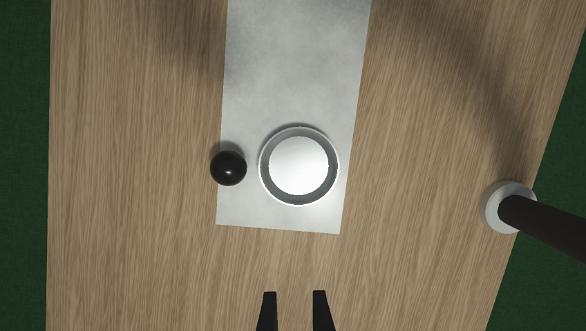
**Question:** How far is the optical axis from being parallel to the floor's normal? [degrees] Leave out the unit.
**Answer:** 11

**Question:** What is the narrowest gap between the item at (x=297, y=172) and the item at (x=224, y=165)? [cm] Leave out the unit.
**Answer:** 2

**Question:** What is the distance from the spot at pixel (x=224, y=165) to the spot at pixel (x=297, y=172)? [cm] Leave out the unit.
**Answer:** 12

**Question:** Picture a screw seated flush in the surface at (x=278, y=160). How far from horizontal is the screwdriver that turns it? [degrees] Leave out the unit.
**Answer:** 90

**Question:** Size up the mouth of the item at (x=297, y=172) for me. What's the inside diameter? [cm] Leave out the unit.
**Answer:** 12

